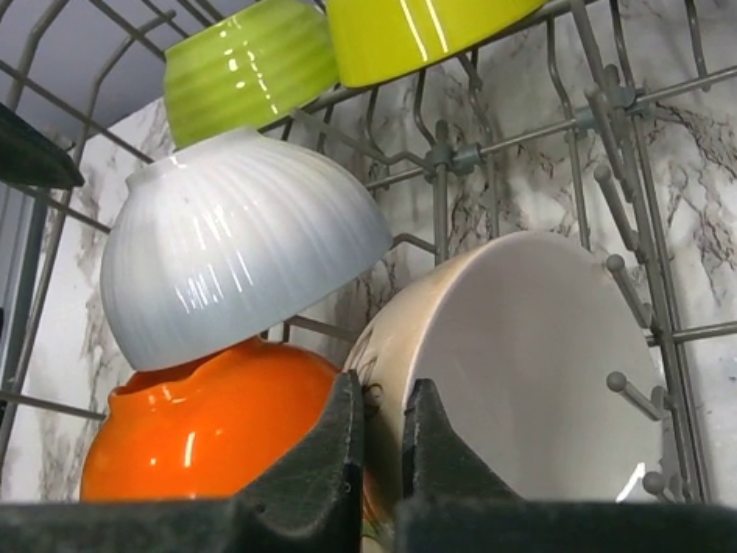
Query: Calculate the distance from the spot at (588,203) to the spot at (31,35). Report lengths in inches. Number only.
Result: 12.6
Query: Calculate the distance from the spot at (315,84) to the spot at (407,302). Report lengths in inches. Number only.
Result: 7.1
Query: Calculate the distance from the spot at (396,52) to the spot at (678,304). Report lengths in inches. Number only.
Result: 6.3
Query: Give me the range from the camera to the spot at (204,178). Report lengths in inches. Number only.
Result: 8.5
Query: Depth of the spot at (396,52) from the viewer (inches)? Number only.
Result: 10.1
